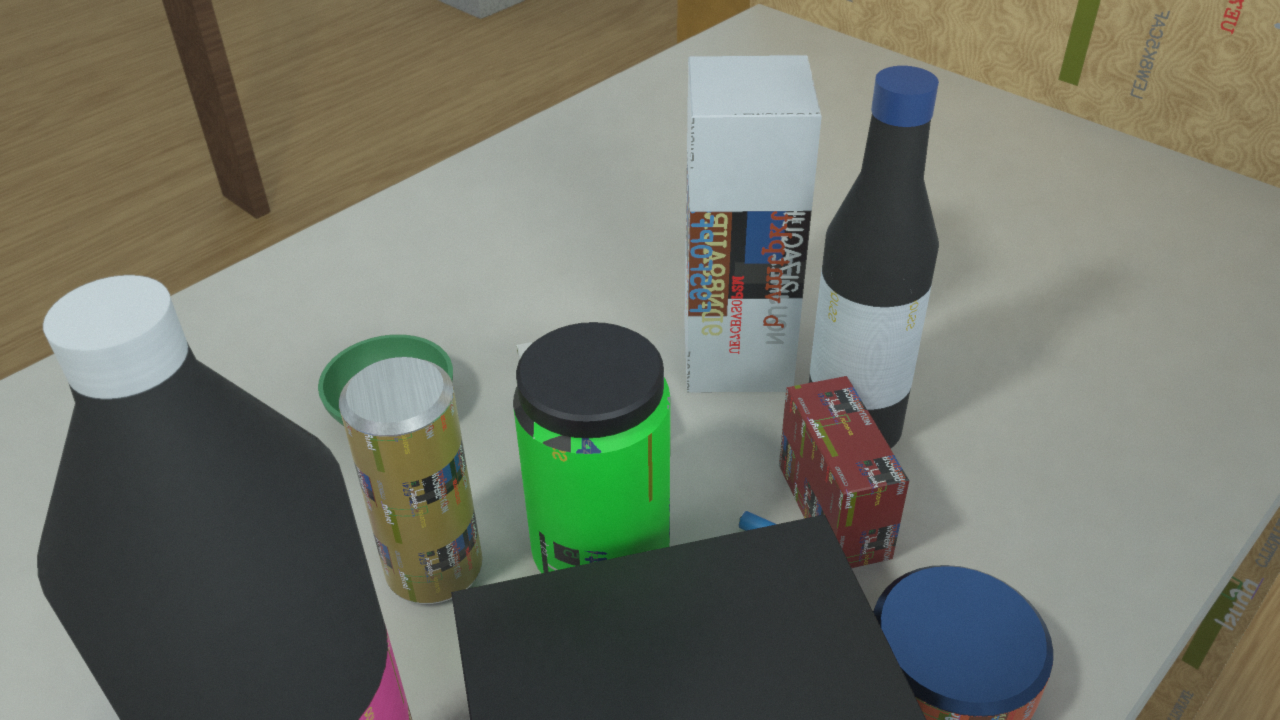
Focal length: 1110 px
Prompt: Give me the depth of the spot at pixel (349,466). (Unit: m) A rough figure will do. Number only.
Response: 0.66

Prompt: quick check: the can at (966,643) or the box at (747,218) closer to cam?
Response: can

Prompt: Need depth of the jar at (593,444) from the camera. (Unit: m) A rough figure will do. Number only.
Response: 0.51

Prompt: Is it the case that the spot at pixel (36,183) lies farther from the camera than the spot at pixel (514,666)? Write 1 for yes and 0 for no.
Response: 1

